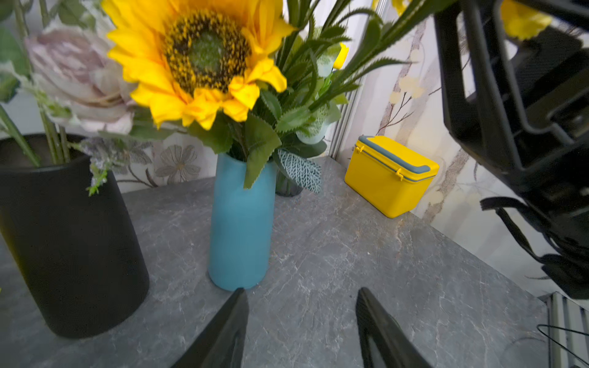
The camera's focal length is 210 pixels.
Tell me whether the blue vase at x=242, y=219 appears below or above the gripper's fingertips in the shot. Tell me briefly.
In the shot, the blue vase at x=242, y=219 is above the gripper's fingertips.

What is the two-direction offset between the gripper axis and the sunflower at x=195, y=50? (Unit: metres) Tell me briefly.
Move 0.06 m to the left and 0.10 m up.

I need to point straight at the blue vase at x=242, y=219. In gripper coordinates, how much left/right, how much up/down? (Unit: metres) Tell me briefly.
It's 0.07 m to the left and 0.07 m down.

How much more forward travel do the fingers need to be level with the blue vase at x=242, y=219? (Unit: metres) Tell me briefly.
Still 0.15 m.

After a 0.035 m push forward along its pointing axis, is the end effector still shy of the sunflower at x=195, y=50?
yes

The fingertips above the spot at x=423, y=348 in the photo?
Yes.

